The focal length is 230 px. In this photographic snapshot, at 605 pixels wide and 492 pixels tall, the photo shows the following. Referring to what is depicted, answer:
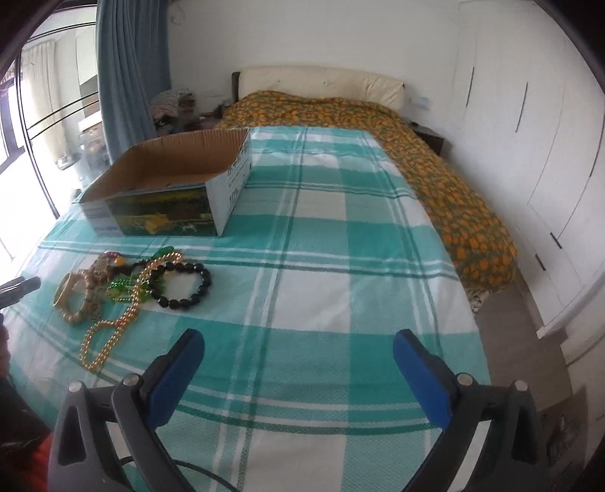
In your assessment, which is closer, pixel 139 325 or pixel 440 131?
pixel 139 325

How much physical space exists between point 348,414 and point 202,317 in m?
0.17

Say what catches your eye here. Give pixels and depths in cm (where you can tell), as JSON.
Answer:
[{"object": "gold bead chain", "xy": [114, 329]}, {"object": "black bead bracelet", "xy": [189, 284]}, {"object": "box", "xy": [170, 189], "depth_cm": 24.4}, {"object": "orange patterned blanket", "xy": [435, 170], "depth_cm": 114.4}]

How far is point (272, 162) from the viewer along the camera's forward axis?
1.531ft

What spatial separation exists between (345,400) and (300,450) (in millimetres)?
58

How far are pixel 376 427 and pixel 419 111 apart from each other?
9.483 feet

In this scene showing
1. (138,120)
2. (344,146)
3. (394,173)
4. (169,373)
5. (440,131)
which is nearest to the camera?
(169,373)

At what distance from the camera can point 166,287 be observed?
0.25 m

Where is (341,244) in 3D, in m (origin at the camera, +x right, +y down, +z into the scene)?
(0.056, -0.023, 0.297)

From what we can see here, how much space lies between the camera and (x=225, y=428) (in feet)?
0.49

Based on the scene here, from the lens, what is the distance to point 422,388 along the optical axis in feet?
0.24

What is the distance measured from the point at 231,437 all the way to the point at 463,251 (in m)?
0.93

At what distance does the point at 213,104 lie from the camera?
203.9 cm

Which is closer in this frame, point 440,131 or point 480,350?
point 480,350

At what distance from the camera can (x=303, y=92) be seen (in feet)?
5.93

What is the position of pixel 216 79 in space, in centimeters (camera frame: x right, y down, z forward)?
(-87.8, -196.6, 182.3)

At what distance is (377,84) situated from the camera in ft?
5.59

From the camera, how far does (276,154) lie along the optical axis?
49.5 cm
